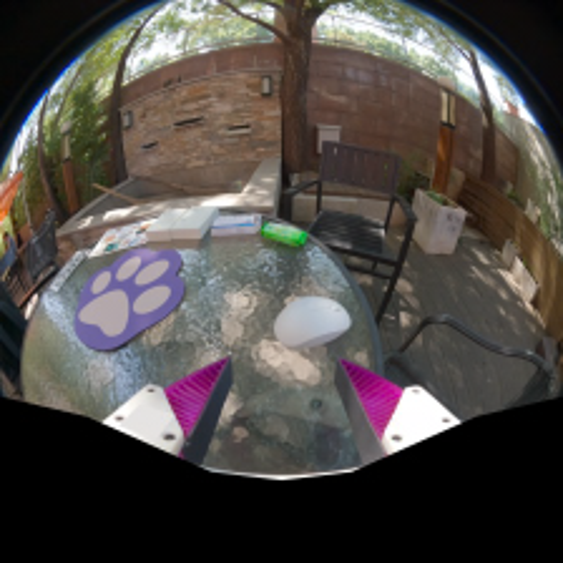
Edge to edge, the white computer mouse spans 6 centimeters.
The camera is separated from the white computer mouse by 24 centimeters.
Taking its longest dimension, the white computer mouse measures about 9 centimeters.
